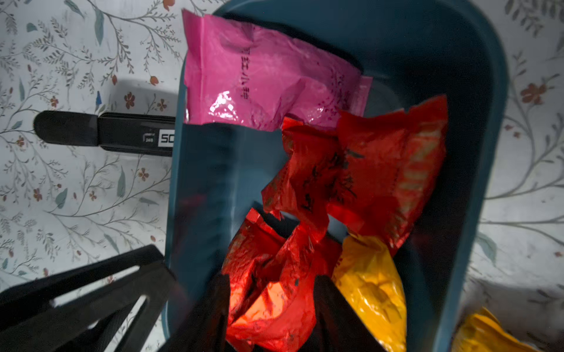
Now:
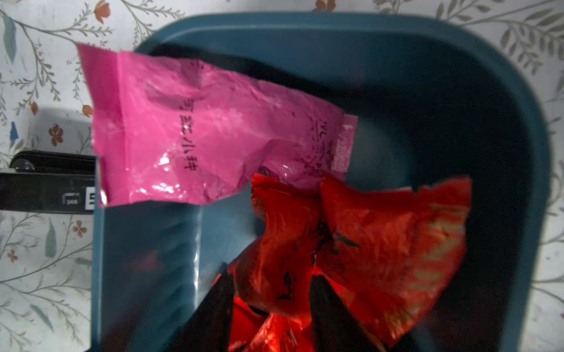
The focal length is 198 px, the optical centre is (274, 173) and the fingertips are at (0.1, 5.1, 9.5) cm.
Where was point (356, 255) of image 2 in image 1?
[361, 164]
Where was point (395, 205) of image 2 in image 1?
[391, 125]
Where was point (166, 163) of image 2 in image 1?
[228, 92]
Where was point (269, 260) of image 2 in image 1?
[295, 176]
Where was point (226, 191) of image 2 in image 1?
[266, 120]
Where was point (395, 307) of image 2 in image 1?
[391, 213]
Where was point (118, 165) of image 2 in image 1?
[197, 95]
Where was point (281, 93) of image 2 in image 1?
[310, 48]
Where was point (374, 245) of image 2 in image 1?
[375, 155]
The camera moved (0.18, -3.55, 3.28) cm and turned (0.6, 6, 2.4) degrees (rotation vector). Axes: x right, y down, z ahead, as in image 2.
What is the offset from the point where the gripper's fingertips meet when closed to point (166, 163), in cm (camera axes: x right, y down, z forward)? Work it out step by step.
Match in image 1: (228, 92)
Lens distortion: small, but non-square pixels can throw off triangulation
Estimated depth ≈ 7.7 cm
Right of the camera = (x - centre x) * depth / focal length = (166 - 274) * 7.7 / 198 = -4.2 cm
Down from the camera = (y - centre y) * depth / focal length = (163 - 173) * 7.7 / 198 = -0.4 cm
Offset = (right, down, depth) - fingertips = (-4.2, -0.4, 7.7) - (0.1, 5.1, 9.5) = (-4.3, -5.5, -1.8) cm
Between the fingers? no
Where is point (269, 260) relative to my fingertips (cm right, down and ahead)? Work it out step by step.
Match in image 1: (295, 176)
Lens distortion: small
Without the rotation = (295, 176) rotated by (-0.6, -6, -2.4) degrees = (274, 178)
Disparity in y = 178 - 260 = -82 px
Pixels from centre = 178 - 173 = 5 px
Depth = (focal length * move down - pixels from centre * move ahead) / disparity = (198 * (-3.55) - 5 * 3.28) / (-82) = (-702.9 - 16.4) / (-82) = -719.3 / (-82) = 8.8 cm
Right of the camera ≈ -0.2 cm
Down from the camera ≈ 3.6 cm
Offset = (right, down, depth) - fingertips = (-0.2, 3.6, 8.8) - (0.1, 5.1, 9.5) = (-0.3, -1.5, -0.7) cm
Between the fingers? maybe
